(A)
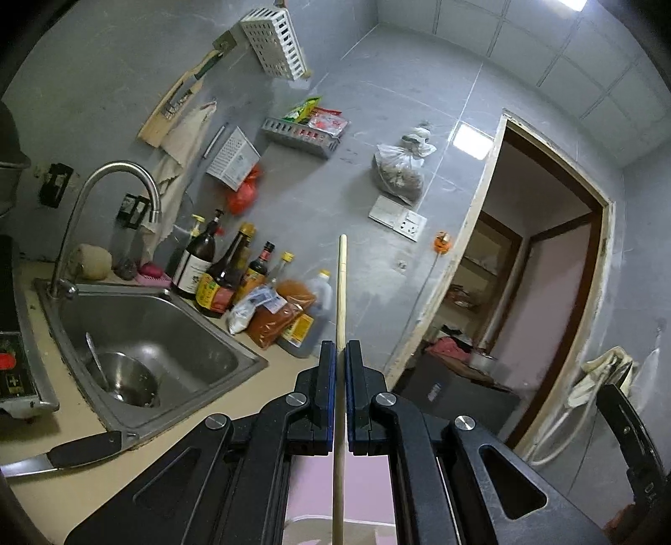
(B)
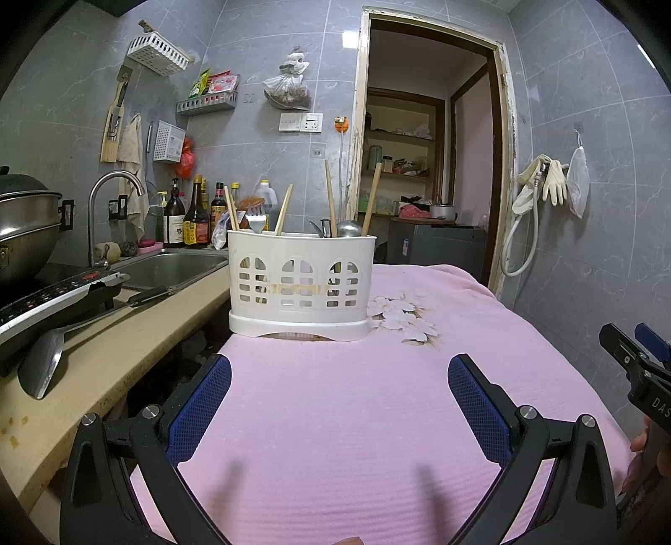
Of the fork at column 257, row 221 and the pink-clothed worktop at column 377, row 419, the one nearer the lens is the pink-clothed worktop.
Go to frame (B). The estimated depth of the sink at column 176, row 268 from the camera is 75 cm.
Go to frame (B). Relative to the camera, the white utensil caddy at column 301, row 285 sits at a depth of 29 cm.
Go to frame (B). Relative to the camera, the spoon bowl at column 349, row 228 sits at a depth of 35 cm.
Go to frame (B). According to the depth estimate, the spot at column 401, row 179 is 215 cm from the camera.
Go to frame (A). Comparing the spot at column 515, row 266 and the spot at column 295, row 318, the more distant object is the spot at column 515, row 266.
